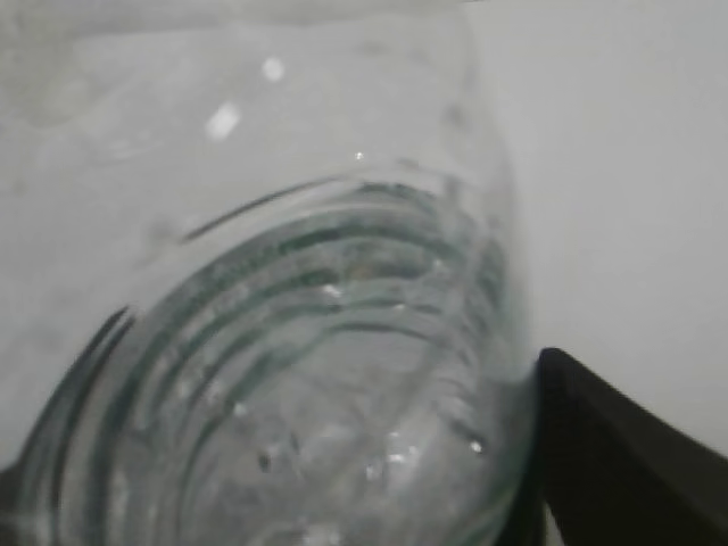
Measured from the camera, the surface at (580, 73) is 10.7 inches away.
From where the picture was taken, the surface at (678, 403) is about 5.5 inches away.
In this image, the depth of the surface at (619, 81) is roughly 10.2 inches.
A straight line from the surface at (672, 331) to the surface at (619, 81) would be 5.8 inches long.
